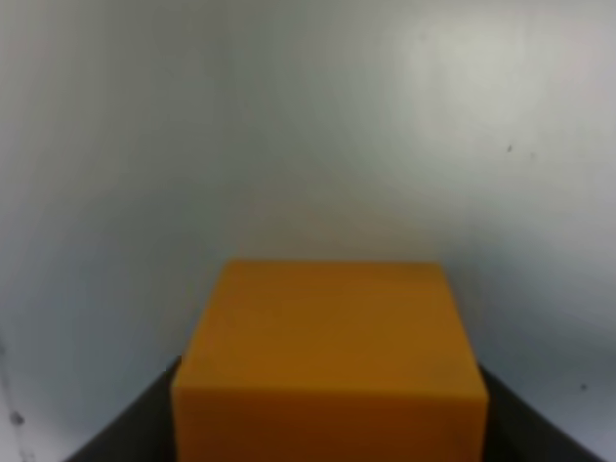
Need depth of the orange block @ (x=328, y=358) from the camera. Round it.
Answer: about 8 centimeters
Between the orange block @ (x=328, y=358) and pixel (x=237, y=136), how far is it? Round it.
Answer: about 4 centimeters
Pixel (x=132, y=431) or pixel (x=282, y=205), which one's closer?
Answer: pixel (x=132, y=431)
Depth of pixel (x=110, y=11) from the viewer? Round it.
Answer: about 10 centimeters
